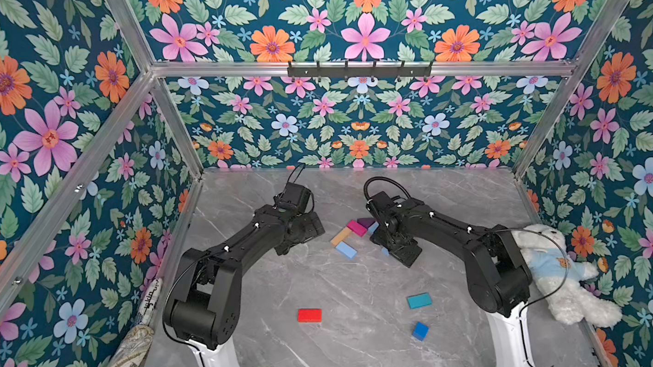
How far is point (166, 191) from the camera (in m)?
1.077
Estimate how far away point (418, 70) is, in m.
0.935
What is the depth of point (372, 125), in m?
1.120
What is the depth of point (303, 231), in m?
0.841
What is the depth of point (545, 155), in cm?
112.6
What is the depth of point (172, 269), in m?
1.003
